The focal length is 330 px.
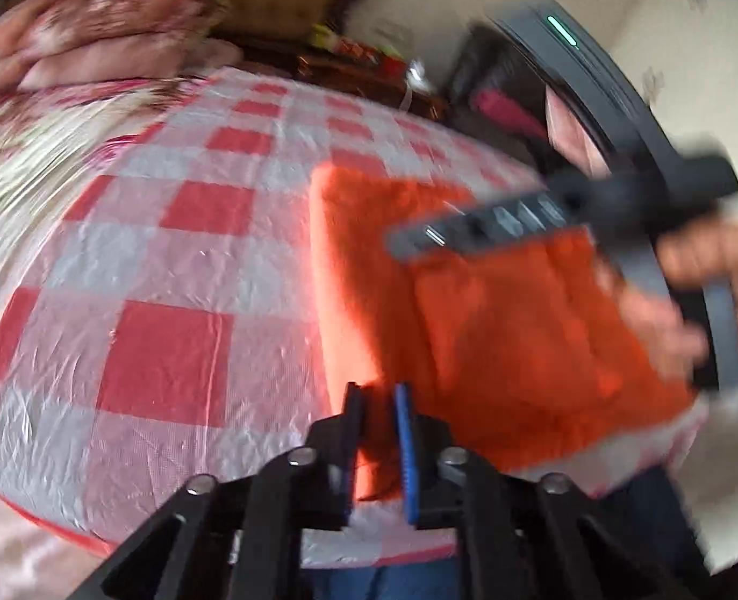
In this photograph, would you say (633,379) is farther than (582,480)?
Yes

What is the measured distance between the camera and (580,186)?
0.087 meters

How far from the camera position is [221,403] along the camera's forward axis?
11.5cm

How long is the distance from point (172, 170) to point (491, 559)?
266mm

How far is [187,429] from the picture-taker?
103 mm

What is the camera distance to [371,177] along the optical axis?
0.755 ft

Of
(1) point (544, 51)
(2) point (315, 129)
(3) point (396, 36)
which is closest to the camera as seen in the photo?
(1) point (544, 51)

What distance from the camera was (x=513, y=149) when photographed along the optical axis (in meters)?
0.790

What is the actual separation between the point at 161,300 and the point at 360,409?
4.12 inches

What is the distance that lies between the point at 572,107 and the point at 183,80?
0.998 m

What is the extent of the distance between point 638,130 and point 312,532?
0.611 feet

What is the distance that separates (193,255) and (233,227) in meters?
0.033

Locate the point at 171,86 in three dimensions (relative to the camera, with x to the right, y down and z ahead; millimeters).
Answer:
(-523, -564, 615)

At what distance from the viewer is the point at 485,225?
0.359 ft

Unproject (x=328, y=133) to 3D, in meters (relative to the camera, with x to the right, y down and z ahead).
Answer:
(-0.046, -0.182, 0.327)

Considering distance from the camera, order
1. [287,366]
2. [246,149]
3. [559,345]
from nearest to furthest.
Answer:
1. [287,366]
2. [559,345]
3. [246,149]

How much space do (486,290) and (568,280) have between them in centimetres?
15.0

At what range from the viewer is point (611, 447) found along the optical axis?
168 millimetres

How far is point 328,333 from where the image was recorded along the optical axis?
0.469ft

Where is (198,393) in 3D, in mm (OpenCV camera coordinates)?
(-67, 36, 114)

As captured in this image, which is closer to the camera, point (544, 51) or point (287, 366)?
point (544, 51)

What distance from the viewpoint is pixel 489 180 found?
42.5 cm

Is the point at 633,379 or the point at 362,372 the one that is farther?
the point at 633,379
